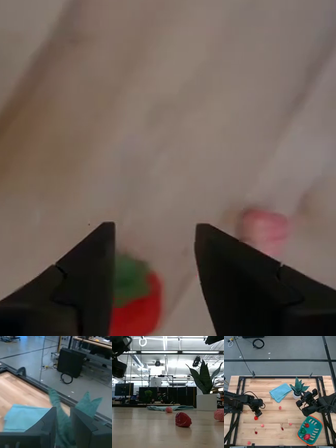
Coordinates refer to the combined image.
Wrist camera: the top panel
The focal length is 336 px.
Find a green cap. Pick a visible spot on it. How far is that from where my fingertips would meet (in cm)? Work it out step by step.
Where the fingertips would meet: at (156, 241), depth ~ 11.0 cm
Green cap: at (128, 276), depth ~ 16.4 cm
Forward = object depth - fingertip depth = 16.4 - 11.0 = 5.4 cm
Right of the fingertips ~ -0.9 cm
Down from the fingertips ~ 2.7 cm
Total distance = sqrt(forward**2 + right**2 + down**2) = sqrt(5.4**2 + (-0.9)**2 + 2.7**2) = 6.1 cm
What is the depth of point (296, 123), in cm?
20.1
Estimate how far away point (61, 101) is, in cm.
13.9
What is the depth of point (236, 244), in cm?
8.7
